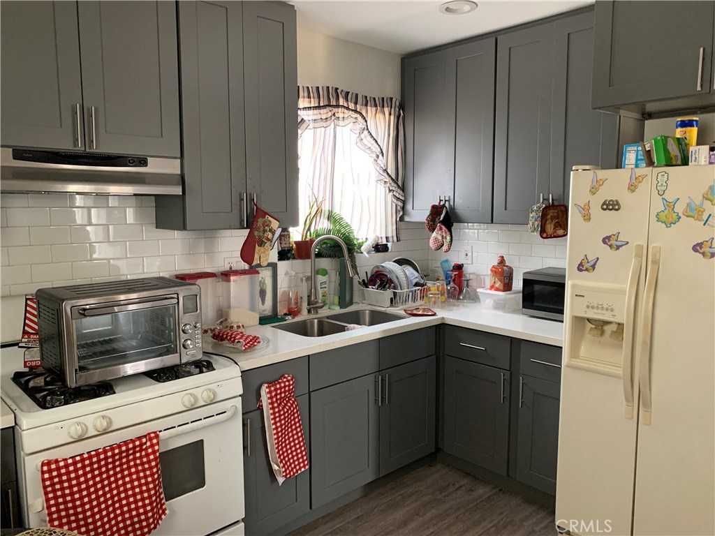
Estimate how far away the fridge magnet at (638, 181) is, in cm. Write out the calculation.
Edges: (638, 169), (630, 193)
Physical span ≈ 9.2 cm
Span in the image = √((638 - 630)² + (193 - 169)²) = 25 px
Focal length ≈ 570 px
Depth = focal length · physical span / span in the image = 570 · 9.2 / 25 = 209.8 cm
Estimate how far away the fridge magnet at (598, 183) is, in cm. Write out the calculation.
Edges: (601, 177), (590, 195)
Physical span ≈ 8.1 cm
Span in the image = √((601 - 590)² + (195 - 177)²) = 21 px
Depth = focal length · physical span / span in the image = 570 · 8.1 / 21 = 219.9 cm
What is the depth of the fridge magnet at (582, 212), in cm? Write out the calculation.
Edges: (587, 200), (587, 222)
Physical span ≈ 8.8 cm
Span in the image = 222 - 200 = 22 px
Depth = focal length · physical span / span in the image = 570 · 8.8 / 22 = 228.0 cm
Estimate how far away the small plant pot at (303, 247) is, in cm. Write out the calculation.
Edges: (303, 239), (303, 259)
Physical span ≈ 11.3 cm
Span in the image = 259 - 239 = 20 px
Depth = focal length · physical span / span in the image = 570 · 11.3 / 20 = 322.1 cm
